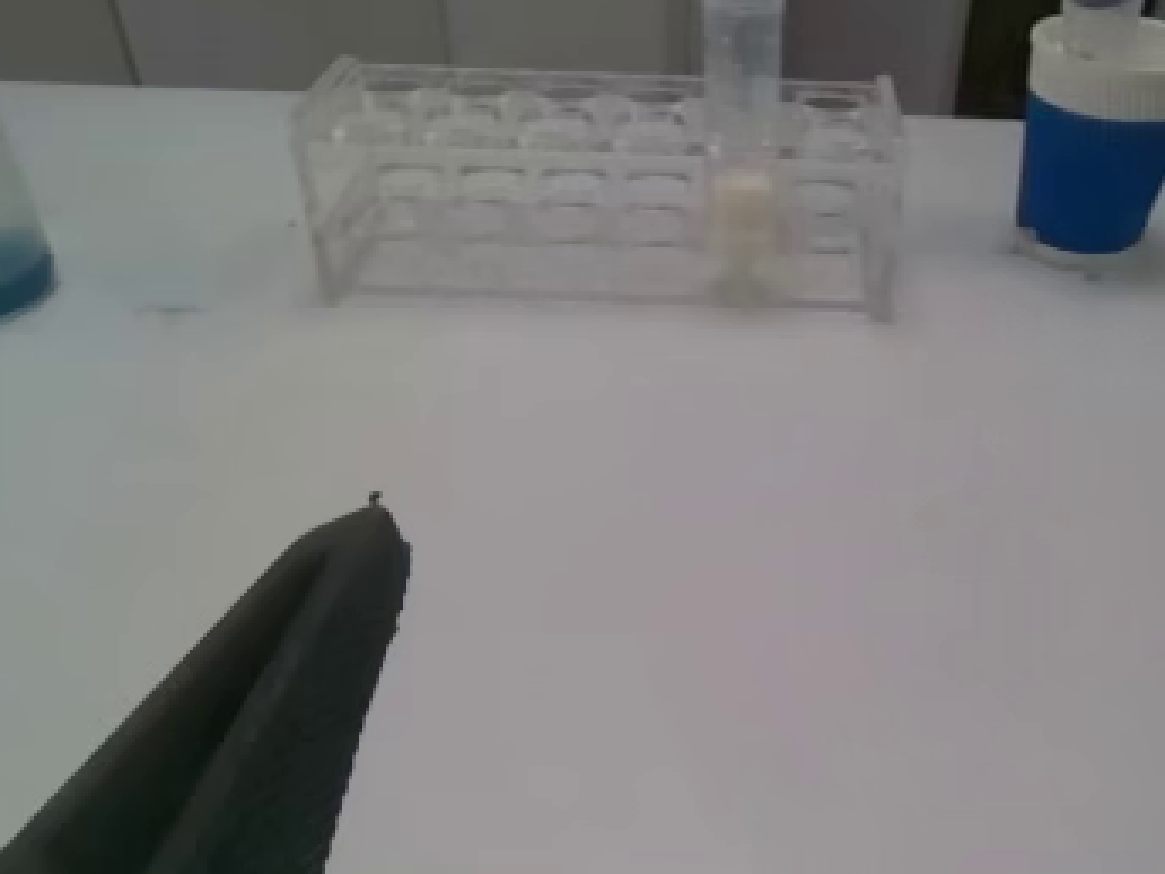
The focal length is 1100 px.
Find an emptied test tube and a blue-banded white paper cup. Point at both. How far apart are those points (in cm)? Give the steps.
Emptied test tube: at (743, 201), depth ≈ 43.6 cm
Blue-banded white paper cup: at (1112, 106), depth ≈ 44.7 cm
Gap in the image plane ≈ 15.7 cm
Depth gap = 44.7 − 43.6 = 1.1 cm
Total distance = √(gap in the image plane² + depth gap²) = √(15.7² + 1.1²) = 15.7 cm
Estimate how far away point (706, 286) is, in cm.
46.8
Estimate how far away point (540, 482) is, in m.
0.37
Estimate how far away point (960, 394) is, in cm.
41.9
